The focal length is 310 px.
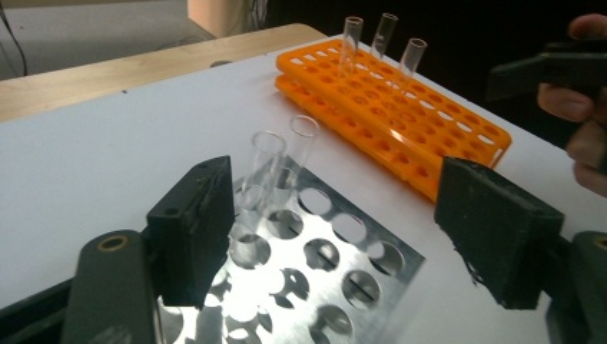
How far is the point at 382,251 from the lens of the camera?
0.16 m

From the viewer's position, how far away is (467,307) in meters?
0.23

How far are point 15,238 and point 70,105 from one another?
0.479ft

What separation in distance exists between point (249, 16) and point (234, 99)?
146.4 cm

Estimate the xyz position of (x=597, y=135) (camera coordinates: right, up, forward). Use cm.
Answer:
(21.5, 2.7, 22.6)

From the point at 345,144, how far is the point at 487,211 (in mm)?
259

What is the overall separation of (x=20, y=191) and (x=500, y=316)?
0.36 meters

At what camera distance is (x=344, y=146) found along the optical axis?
0.33 meters

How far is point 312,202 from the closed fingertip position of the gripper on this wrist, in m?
0.06

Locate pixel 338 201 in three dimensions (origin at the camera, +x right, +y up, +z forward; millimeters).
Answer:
(20, -16, 175)

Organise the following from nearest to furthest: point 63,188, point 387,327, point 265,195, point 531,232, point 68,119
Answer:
point 531,232 < point 265,195 < point 387,327 < point 63,188 < point 68,119

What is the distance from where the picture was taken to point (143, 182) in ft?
0.81

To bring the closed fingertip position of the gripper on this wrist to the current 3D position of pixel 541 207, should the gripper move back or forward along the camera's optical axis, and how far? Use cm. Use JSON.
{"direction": "back", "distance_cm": 4.3}

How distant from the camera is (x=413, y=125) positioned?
0.30 m

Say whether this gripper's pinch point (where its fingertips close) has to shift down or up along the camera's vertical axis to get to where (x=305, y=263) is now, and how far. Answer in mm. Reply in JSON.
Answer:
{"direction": "down", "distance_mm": 40}

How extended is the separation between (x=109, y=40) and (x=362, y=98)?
1.87 m

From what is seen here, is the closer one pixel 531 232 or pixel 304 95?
pixel 531 232

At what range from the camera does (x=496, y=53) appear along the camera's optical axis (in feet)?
2.98

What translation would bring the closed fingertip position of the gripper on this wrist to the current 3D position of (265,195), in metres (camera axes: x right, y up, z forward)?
(-0.030, -0.010, 0.053)

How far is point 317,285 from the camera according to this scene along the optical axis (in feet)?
0.45

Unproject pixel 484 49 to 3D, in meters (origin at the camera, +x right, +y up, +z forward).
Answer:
(0.545, 0.369, 0.928)

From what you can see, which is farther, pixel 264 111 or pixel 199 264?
pixel 264 111

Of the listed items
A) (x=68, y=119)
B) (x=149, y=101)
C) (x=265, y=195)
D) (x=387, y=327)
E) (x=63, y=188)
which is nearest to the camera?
(x=265, y=195)

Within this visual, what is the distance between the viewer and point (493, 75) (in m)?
0.22

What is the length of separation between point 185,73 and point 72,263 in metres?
0.28

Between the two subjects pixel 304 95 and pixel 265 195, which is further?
pixel 304 95

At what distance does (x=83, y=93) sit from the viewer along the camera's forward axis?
0.34 meters
